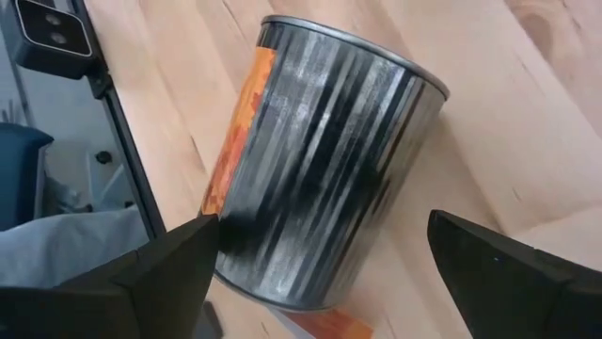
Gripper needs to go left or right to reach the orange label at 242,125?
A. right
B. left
B
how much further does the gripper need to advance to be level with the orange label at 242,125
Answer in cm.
0.8 cm
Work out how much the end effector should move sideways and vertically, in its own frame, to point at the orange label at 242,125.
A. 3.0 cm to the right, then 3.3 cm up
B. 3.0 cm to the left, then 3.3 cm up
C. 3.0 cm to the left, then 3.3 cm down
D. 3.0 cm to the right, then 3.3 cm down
B
